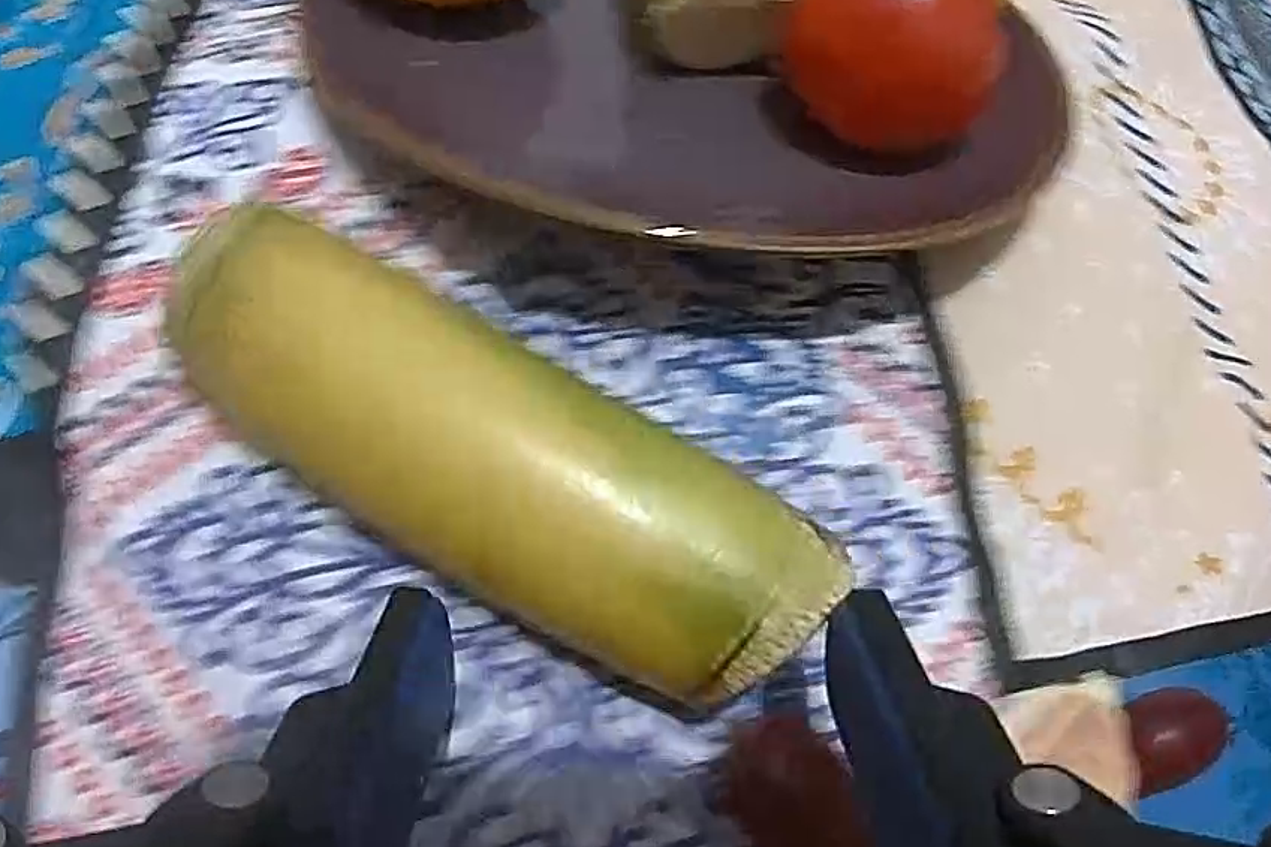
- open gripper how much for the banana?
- 0.036 meters.
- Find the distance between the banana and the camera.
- 0.129 meters.
